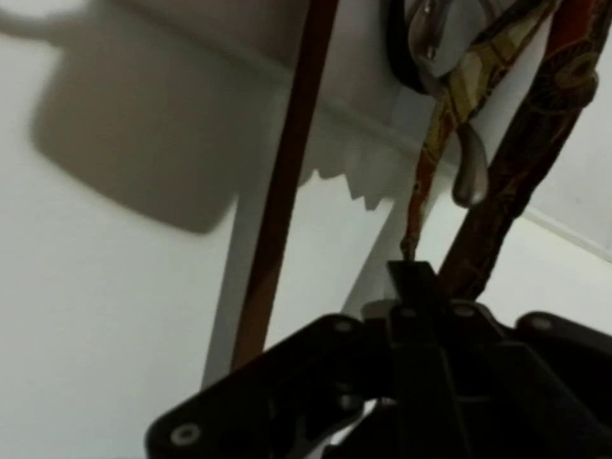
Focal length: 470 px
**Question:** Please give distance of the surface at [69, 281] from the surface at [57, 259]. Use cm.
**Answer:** Approximately 0.9 cm

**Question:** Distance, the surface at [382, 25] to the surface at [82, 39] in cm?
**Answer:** Approximately 11.5 cm

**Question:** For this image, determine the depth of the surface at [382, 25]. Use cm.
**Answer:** Approximately 19.7 cm

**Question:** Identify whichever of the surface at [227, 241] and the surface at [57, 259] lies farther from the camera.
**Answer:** The surface at [227, 241]

